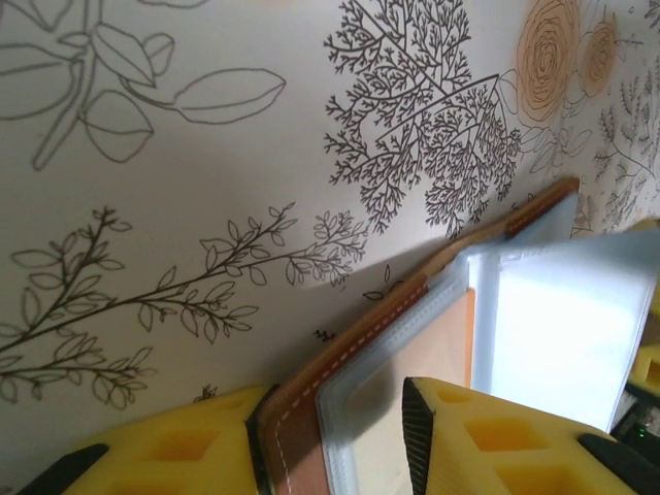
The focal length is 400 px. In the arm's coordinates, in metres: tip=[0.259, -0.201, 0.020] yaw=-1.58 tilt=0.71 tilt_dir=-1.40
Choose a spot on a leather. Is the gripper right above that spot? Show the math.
Leather: at (287, 422)
Spot straight below the gripper: (341, 395)
Error right in the image ~ -0.016 m
Error up in the image ~ 0.002 m
Image right, in the arm's axes = (cos(yaw), sin(yaw)) = (cos(-1.58), sin(-1.58)) = (-0.009, -1.000)
Image up, in the arm's axes = (-sin(yaw), cos(yaw)) = (1.000, -0.009)
Move = error right * image right + error up * image up = -0.016 * (-0.009, -1.000) + 0.002 * (1.000, -0.009) = (0.002, 0.016) m
Goal = tip + move = (0.259, -0.201) + (0.002, 0.016) = (0.261, -0.185) m
Distance to move = sqrt(0.002**2 + 0.016**2) = 0.016 m
Lined up (within 0.02 m)? 0.016 < 0.02, so yes
